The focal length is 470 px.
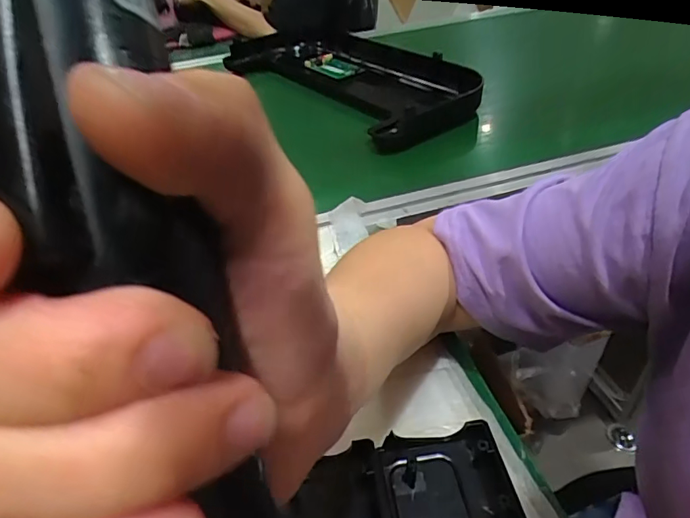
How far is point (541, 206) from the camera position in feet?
0.886

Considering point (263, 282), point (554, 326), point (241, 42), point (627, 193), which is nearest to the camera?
point (263, 282)

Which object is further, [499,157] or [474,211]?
[499,157]

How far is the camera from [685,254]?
21.5 cm

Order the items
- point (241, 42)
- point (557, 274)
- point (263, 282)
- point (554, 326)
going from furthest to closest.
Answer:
1. point (241, 42)
2. point (554, 326)
3. point (557, 274)
4. point (263, 282)

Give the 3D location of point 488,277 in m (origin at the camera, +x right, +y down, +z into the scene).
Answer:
(0.086, 0.011, 0.281)

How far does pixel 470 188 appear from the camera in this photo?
0.507 metres

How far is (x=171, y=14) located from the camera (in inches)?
49.48

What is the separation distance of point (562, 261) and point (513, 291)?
3.5 centimetres

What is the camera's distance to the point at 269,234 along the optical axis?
0.100 m

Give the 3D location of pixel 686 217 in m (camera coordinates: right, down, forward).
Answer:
(0.152, -0.018, 0.209)

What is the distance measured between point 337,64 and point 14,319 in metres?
0.863

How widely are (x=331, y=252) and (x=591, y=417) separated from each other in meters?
0.980

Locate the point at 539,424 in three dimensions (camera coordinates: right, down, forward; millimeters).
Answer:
(465, 396, 1122)

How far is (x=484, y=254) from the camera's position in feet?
0.918

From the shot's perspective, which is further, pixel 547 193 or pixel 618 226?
pixel 547 193

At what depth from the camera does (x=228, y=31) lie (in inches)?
42.45

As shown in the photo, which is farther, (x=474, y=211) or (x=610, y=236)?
(x=474, y=211)

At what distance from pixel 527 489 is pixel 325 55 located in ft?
2.531

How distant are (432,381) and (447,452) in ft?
0.187

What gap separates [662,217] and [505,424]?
0.160m

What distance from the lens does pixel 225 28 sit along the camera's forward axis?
1075 mm

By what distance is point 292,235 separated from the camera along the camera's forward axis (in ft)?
0.336
